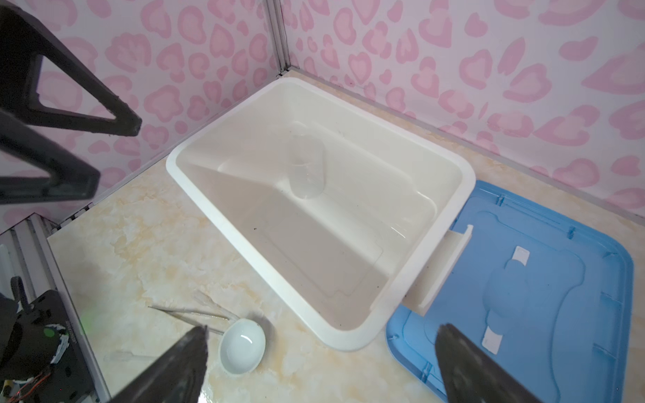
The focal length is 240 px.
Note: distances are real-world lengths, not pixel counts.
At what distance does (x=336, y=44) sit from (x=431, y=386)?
69.1cm

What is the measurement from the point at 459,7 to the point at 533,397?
1.748ft

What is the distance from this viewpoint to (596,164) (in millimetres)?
409

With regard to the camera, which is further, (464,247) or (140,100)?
(140,100)

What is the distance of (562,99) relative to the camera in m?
0.39

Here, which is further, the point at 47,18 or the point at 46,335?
the point at 47,18

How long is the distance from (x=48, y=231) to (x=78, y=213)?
0.06 m

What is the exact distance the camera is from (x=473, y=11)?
40.0 centimetres

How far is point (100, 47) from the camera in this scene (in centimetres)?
46.9

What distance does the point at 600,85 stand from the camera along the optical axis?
13.91 inches

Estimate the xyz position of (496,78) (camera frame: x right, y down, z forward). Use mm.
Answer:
(318, -211, 433)

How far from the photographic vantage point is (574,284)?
342 mm

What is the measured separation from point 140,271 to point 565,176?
80.6 cm

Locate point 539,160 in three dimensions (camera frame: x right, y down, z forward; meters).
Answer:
(0.425, -0.076, 0.464)

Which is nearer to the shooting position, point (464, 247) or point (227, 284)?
point (464, 247)

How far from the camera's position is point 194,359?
83 mm

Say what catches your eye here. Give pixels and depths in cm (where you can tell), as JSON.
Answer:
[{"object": "blue lid", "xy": [531, 284], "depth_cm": 34.6}, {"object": "clear beaker", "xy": [306, 171]}]

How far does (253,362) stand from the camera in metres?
0.32
